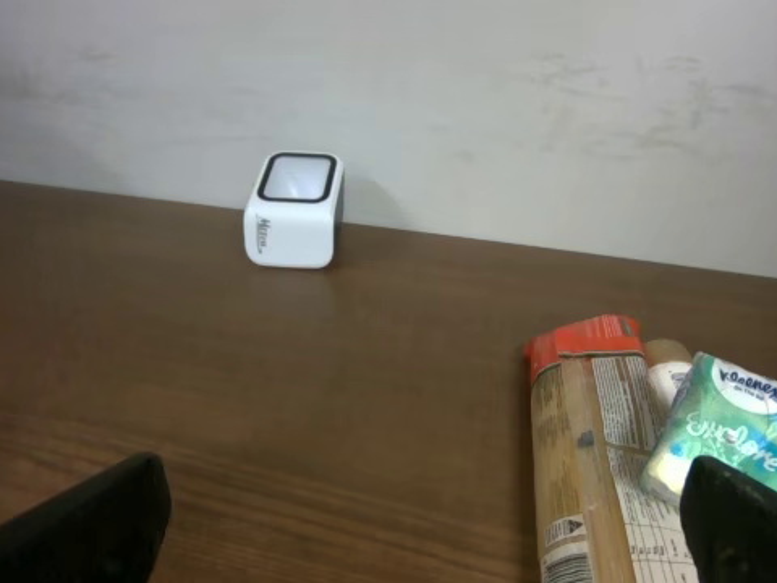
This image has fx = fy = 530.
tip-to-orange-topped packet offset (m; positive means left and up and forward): (-0.085, -0.129, +0.096)
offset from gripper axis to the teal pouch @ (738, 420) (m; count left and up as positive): (-0.146, -0.085)
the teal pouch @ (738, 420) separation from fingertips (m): 0.210
